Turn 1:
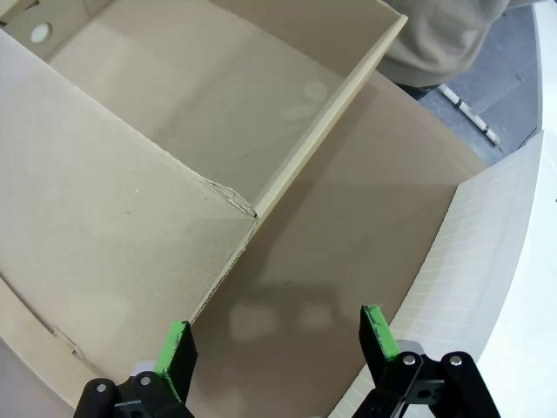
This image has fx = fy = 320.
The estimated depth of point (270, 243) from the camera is 27 cm.
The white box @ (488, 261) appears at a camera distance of 19 cm.
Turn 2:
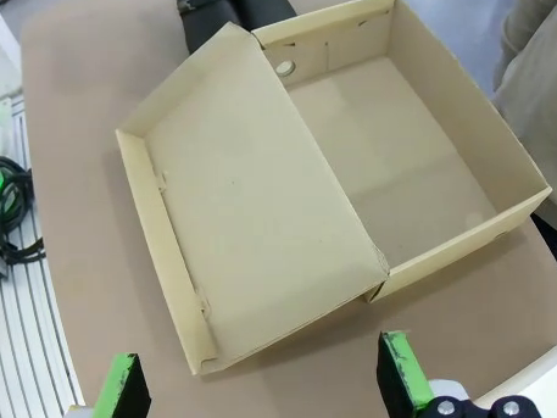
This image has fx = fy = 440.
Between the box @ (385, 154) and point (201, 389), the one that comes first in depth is point (201, 389).
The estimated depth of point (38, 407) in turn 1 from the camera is 20 cm.
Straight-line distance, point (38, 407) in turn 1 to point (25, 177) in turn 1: 23 cm.
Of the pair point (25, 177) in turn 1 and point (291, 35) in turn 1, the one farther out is point (291, 35) in turn 1.
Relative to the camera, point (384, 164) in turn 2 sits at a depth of 55 cm.
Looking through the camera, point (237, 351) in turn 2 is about 45 cm away.
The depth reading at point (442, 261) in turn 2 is 44 cm.
